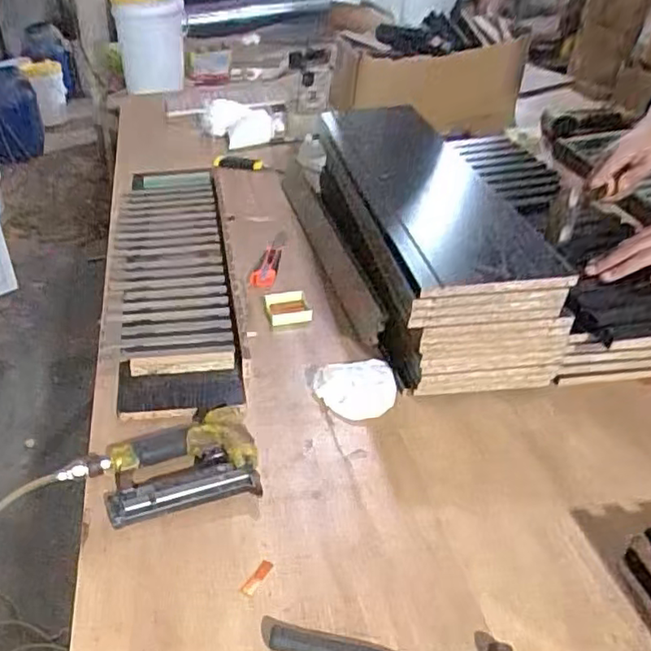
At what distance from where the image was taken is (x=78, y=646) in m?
0.493

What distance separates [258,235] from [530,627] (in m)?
0.955

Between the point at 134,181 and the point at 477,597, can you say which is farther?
the point at 134,181

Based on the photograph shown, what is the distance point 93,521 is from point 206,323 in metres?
0.426

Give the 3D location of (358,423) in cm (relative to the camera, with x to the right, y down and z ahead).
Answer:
(3.8, 13.8, 82.8)

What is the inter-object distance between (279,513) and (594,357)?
1.612 ft

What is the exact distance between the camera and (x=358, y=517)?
69.3 centimetres

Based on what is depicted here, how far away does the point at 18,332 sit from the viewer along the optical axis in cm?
249.8

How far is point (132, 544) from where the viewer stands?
0.613 metres

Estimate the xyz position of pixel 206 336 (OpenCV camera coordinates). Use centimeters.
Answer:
(-19.3, 2.2, 96.2)

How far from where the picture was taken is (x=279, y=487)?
720 millimetres

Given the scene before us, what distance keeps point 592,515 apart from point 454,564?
0.177 m

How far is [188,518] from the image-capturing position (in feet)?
2.138

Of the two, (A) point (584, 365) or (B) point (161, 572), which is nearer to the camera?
(B) point (161, 572)

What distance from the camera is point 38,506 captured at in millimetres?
1575

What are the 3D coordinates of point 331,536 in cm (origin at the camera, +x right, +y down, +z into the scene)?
(0.6, 23.8, 66.2)

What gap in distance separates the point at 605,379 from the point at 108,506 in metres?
0.690

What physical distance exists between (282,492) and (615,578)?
34.9 centimetres

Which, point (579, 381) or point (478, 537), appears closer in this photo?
point (478, 537)

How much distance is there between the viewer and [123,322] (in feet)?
3.250

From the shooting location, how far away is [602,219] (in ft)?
3.817

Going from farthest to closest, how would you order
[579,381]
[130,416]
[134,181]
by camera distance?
[134,181], [579,381], [130,416]

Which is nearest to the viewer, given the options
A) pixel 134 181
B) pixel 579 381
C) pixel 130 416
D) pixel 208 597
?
pixel 208 597
